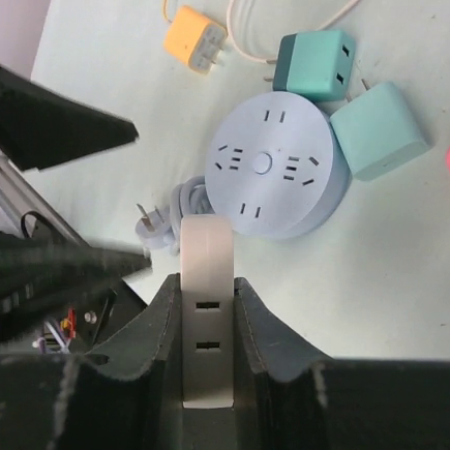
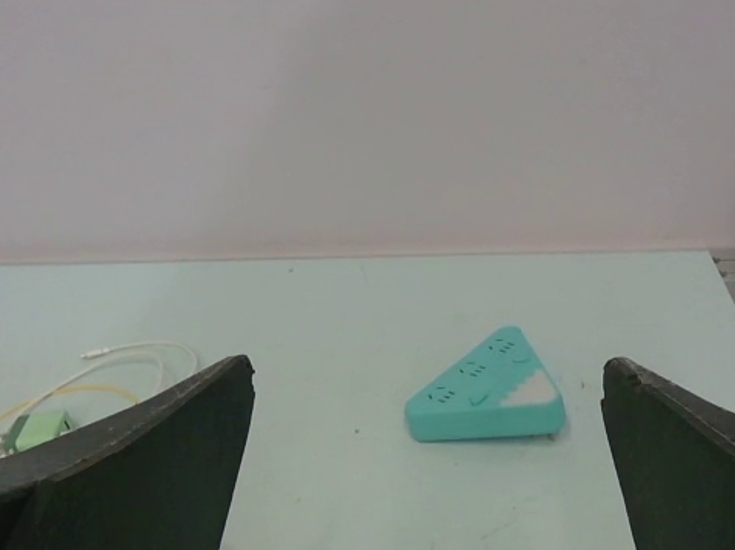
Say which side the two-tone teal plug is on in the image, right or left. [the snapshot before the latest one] right
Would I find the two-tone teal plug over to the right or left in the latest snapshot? right
